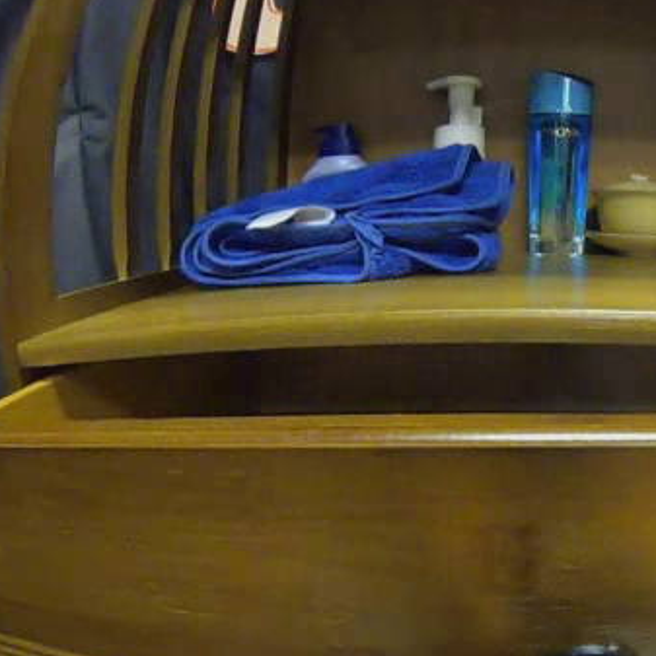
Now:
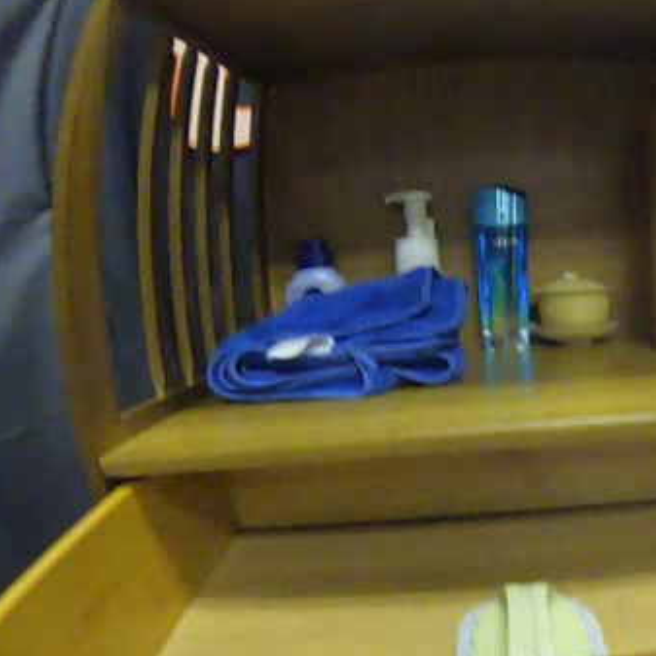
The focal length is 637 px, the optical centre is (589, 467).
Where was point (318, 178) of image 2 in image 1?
[354, 67]
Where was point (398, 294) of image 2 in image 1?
[424, 168]
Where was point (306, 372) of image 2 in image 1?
[296, 250]
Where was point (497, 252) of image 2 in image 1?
[554, 144]
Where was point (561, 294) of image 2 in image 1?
[627, 195]
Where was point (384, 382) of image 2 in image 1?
[392, 265]
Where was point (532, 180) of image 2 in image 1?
[602, 72]
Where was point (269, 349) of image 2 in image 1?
[252, 220]
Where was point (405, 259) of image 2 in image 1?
[443, 143]
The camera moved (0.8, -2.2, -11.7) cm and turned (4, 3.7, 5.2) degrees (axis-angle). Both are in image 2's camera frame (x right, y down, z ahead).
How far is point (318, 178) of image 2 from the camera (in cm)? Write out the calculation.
Same point in image 1: (354, 67)
Lens distortion: too large to triangulate
Depth by eye ≈ 59.3 cm
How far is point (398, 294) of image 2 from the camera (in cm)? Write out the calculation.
Same point in image 1: (424, 168)
Lens distortion: too large to triangulate
Depth by eye ≈ 48.4 cm
